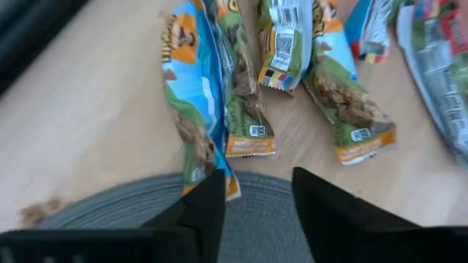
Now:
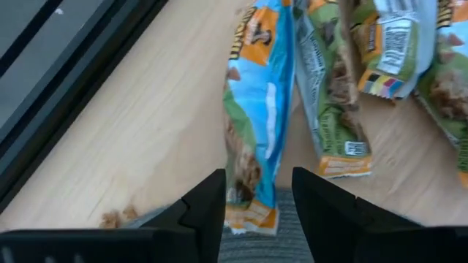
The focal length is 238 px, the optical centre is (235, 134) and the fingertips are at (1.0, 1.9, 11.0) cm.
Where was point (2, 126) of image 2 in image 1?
out of view
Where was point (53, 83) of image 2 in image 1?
out of view
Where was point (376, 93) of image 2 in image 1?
[274, 86]
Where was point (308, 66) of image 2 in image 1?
[221, 63]
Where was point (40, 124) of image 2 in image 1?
out of view
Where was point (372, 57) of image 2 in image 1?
[267, 56]
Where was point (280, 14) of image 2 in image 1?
[197, 18]
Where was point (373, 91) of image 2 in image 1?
[271, 84]
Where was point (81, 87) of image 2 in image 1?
out of view
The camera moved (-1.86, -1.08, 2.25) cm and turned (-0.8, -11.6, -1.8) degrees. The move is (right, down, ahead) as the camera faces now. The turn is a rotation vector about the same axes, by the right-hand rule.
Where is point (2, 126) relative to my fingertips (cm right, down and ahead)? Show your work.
Match in image 1: out of view, so can't triangulate
Depth by eye ≈ 16.9 cm
Right of the camera ≈ -16.8 cm
Down from the camera ≈ -0.6 cm
Offset = (right, down, depth) − fingertips = (-16.8, -0.6, 16.9) − (1.0, 1.9, 11.0) = (-17.8, -2.5, 5.9) cm
Between the fingers? no
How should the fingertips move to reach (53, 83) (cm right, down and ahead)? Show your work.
Match in image 1: out of view, so can't triangulate
Depth by eye ≈ 16.8 cm
Right of the camera ≈ -13.1 cm
Down from the camera ≈ -3.6 cm
Offset = (right, down, depth) − fingertips = (-13.1, -3.6, 16.8) − (1.0, 1.9, 11.0) = (-14.1, -5.5, 5.8) cm
Between the fingers? no
